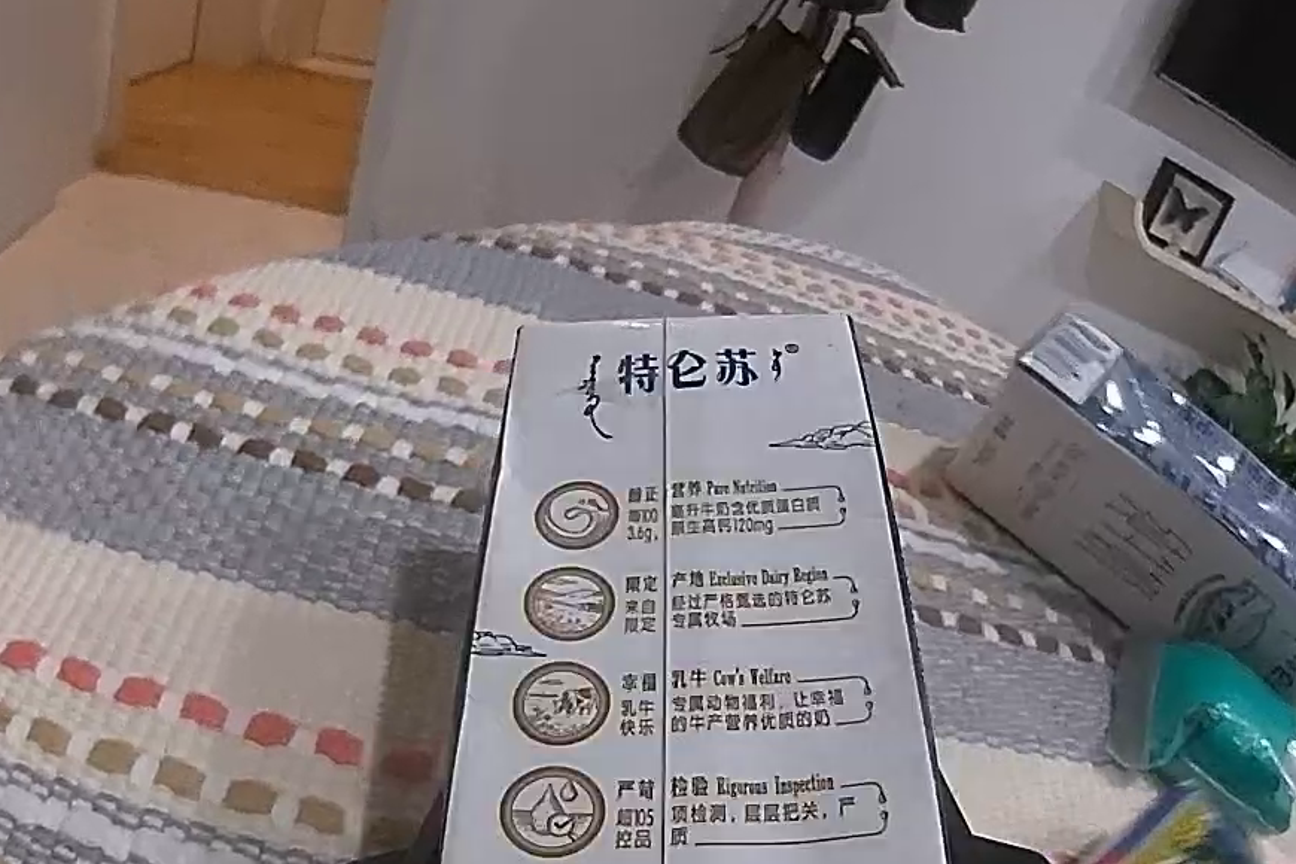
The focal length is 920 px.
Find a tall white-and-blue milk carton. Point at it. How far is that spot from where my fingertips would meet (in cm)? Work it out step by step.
Where the fingertips would meet: at (696, 786), depth ≈ 13.1 cm
Tall white-and-blue milk carton: at (684, 800), depth ≈ 9.8 cm
Forward = object depth - fingertip depth = 9.8 - 13.1 = -3.3 cm
Right of the fingertips ≈ -0.1 cm
Down from the fingertips ≈ -0.7 cm
Straight-line distance = sqrt(forward^2 + right^2 + down^2) = sqrt((-3.3)^2 + (-0.1)^2 + (-0.7)^2) = 3.4 cm
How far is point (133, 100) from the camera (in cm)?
207.2
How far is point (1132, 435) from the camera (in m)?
0.22
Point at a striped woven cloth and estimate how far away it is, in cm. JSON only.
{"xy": [29, 696], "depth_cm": 13.3}
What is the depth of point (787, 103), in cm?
122.0
